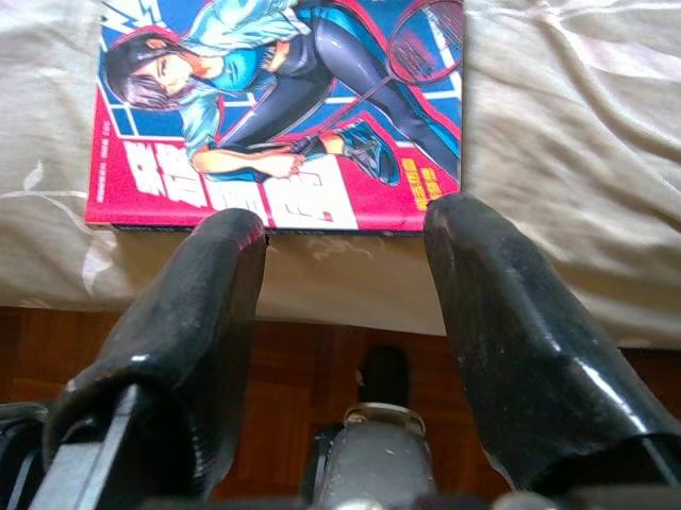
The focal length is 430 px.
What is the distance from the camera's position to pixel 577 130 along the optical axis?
0.220m

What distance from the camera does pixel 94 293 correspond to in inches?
11.09

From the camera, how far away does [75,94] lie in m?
0.262

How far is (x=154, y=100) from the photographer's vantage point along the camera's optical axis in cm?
24.5

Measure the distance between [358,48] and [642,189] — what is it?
0.546 ft

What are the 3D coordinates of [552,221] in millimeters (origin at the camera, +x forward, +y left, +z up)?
(224, -116, 16)

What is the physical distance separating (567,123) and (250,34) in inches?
7.16

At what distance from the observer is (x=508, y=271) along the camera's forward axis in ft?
0.209

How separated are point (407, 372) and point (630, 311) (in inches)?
18.77

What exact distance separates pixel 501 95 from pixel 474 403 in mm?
199

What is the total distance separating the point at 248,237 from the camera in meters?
0.081

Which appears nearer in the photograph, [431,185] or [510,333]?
[510,333]

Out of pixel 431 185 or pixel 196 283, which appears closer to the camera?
pixel 196 283

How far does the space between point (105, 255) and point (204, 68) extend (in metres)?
0.132

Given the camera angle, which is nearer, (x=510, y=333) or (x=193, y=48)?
(x=510, y=333)

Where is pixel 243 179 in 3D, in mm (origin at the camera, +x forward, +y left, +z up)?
(235, 51, 40)

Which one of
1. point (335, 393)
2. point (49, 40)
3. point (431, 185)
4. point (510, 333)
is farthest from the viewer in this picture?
point (335, 393)

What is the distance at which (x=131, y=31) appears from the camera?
251mm

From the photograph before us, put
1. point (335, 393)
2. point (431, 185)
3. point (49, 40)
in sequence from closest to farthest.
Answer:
1. point (431, 185)
2. point (49, 40)
3. point (335, 393)

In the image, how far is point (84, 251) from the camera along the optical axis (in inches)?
10.69

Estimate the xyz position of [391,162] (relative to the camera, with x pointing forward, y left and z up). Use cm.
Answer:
(22.6, -2.9, 4.8)

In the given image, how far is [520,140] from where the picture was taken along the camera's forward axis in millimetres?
225
